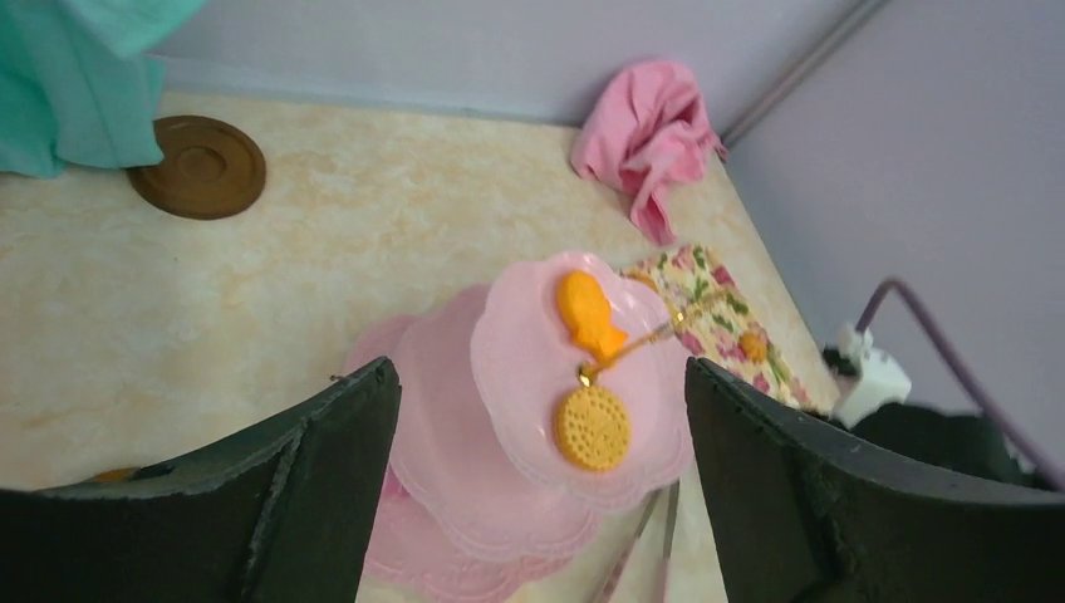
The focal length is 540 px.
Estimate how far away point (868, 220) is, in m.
0.785
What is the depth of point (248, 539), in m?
0.073
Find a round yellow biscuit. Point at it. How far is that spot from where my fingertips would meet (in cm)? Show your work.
Where the fingertips would meet: pixel (541, 372), depth: about 14.9 cm
Round yellow biscuit: pixel (593, 427), depth: about 30.1 cm
Forward = object depth - fingertip depth = 30.1 - 14.9 = 15.2 cm
Right of the fingertips: about 2.9 cm
Down from the fingertips: about 5.1 cm
Straight-line distance = sqrt(forward^2 + right^2 + down^2) = sqrt(15.2^2 + 2.9^2 + 5.1^2) = 16.3 cm
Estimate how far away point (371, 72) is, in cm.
61.5
